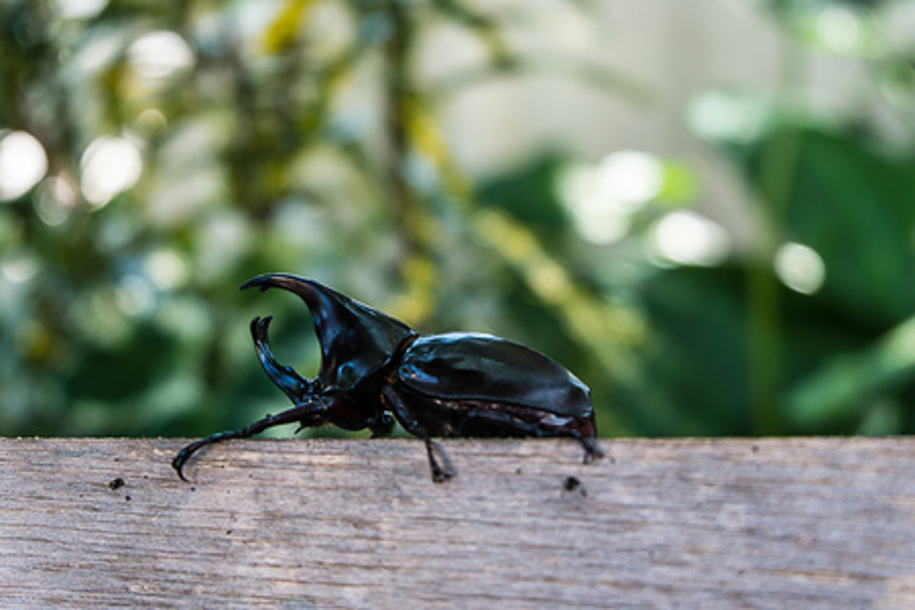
wondering how long the black beetle @ (413, 381) is
1) 10.4 centimeters
2) 2.6 centimeters
3) 5.2 centimeters
-> 3
Quick check: width of the black beetle @ (413, 381)?
-> 2.2 centimeters
From this vantage point, how far off is the black beetle @ (413, 381)?
1) 25.9 centimeters
2) 55.7 centimeters
-> 1
